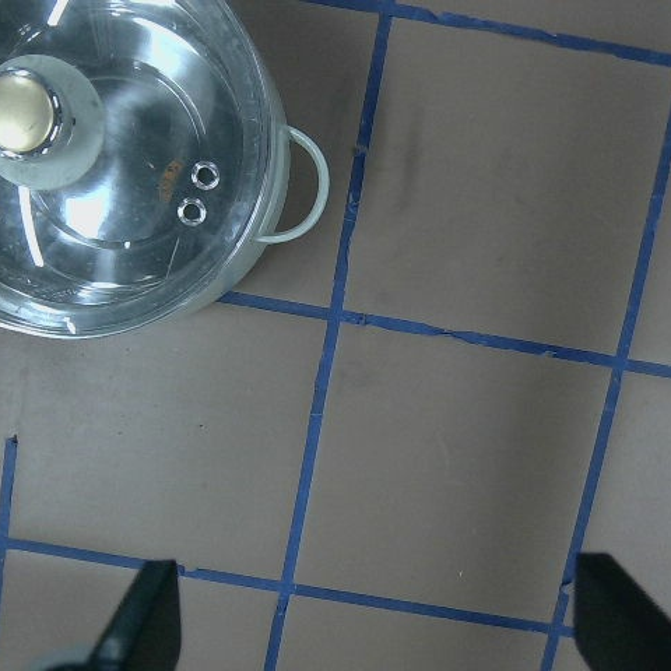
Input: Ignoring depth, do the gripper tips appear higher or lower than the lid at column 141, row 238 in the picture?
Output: In the picture, the gripper tips appear lower than the lid at column 141, row 238.
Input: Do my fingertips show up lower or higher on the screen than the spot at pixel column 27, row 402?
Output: In the camera image, the fingertips appear lower than the spot at pixel column 27, row 402.
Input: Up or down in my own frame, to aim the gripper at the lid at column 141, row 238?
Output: You'd move up.
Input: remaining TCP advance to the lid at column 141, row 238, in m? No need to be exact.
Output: The lid at column 141, row 238 is 0.28 metres ahead.
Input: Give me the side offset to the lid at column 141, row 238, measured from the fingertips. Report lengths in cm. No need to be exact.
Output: 13 centimetres left, roughly.
